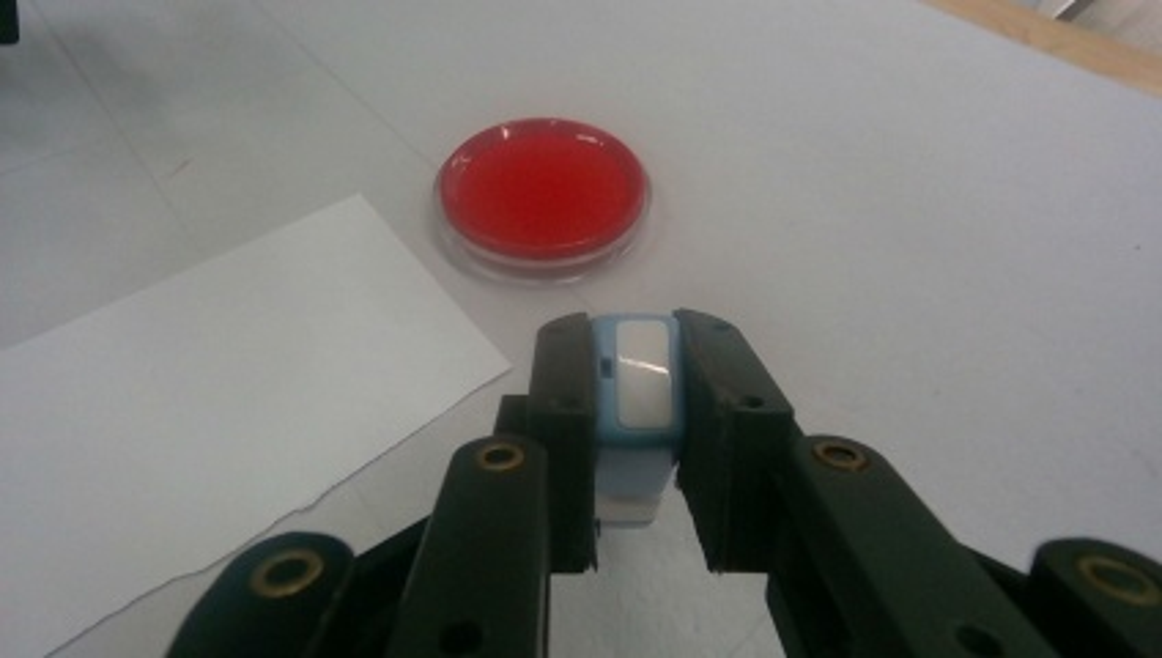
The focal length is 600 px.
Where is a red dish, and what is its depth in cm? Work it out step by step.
Location: (544, 196)
Edge pixels: (439, 198), (648, 198)
Apparent size = 648 − 439 = 209 px
Physical size ≈ 7.5 cm
Depth = focal length × physical size / apparent size = 600 × 7.5 / 209 = 21.5 cm
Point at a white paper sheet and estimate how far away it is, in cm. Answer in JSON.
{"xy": [206, 398], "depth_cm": 17.9}
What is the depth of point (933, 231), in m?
0.230
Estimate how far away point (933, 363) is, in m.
0.192
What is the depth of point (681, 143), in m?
0.260
